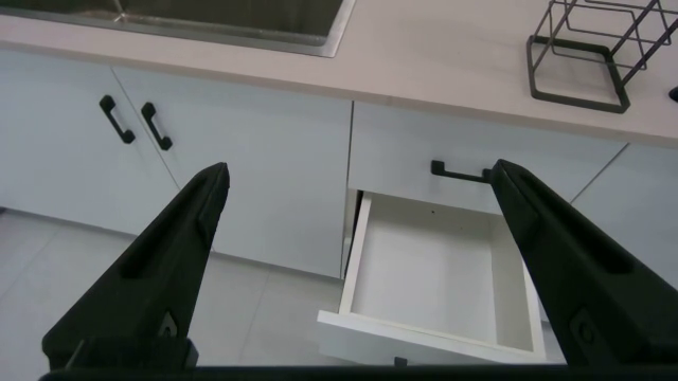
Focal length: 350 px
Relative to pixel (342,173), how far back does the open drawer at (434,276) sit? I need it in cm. 10.9
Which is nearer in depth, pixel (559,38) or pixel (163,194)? pixel (559,38)
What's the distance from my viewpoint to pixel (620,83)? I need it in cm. 45.8
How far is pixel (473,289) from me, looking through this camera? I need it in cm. 68.8
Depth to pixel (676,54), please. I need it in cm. 52.5
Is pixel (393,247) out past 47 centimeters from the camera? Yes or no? Yes
